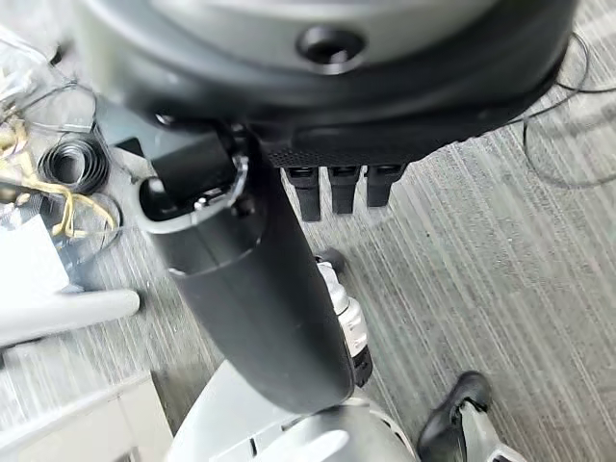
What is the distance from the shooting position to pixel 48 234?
68.1cm

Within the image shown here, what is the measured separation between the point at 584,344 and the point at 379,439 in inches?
25.14

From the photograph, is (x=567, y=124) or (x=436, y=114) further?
(x=567, y=124)

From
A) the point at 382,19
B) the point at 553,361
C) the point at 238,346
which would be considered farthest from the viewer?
the point at 553,361

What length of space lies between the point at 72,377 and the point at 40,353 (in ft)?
0.358

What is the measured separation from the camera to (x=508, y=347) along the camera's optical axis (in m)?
0.552

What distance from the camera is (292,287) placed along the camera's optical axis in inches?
2.57

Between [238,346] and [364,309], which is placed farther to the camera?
[364,309]

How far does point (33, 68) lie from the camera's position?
731 millimetres

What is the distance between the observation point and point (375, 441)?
0.442 ft

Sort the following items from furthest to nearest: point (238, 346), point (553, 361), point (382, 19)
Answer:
point (553, 361) → point (238, 346) → point (382, 19)

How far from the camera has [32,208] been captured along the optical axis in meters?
0.687

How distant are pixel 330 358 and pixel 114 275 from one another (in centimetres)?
77.1

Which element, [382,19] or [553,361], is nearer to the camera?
[382,19]

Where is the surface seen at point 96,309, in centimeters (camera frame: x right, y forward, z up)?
(-39.6, 54.0, -13.1)

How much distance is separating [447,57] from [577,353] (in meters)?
0.738

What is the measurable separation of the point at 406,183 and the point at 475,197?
13.6 centimetres

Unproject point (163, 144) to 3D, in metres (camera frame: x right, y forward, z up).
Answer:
(-0.025, 0.049, 0.016)

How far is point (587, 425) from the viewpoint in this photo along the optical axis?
526 mm

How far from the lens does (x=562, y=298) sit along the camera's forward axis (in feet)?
1.782

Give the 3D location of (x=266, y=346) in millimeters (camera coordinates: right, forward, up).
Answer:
(-10, 70, -26)

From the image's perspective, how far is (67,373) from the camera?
69.4 centimetres

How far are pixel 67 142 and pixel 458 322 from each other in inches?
38.36
